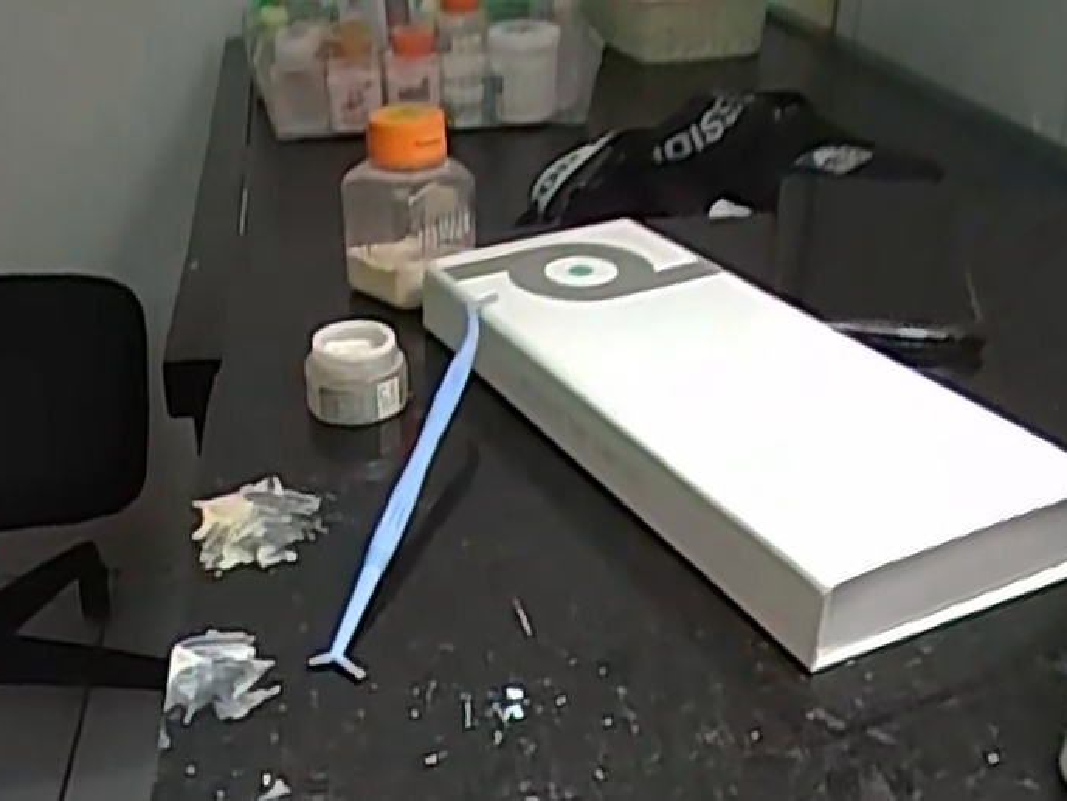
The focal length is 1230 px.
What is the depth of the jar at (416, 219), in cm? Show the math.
Endpoints: (408, 102), (408, 309)
True size ≈ 8.0 cm
Apparent size = 309 - 102 = 207 px
Depth = focal length * true size / apparent size = 1230 * 8.0 / 207 = 47.5 cm
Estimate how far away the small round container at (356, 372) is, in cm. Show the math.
Endpoints: (356, 318), (356, 426)
True size ≈ 3.6 cm
Apparent size = 426 - 318 = 108 px
Depth = focal length * true size / apparent size = 1230 * 3.6 / 108 = 41.0 cm
